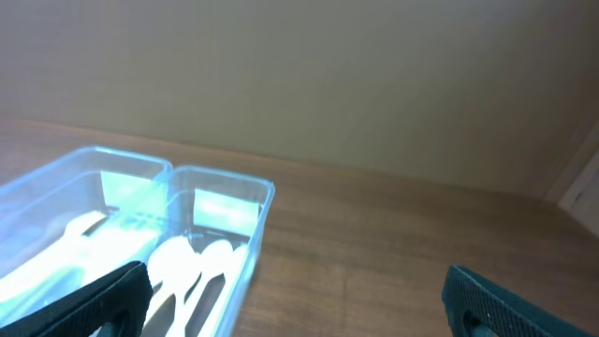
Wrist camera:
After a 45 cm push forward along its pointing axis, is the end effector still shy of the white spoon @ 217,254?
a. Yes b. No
b

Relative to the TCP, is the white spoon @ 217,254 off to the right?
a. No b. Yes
a

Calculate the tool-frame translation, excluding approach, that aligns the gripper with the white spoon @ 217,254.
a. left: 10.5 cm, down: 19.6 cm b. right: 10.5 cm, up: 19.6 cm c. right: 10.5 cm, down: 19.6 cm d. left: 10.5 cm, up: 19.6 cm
a

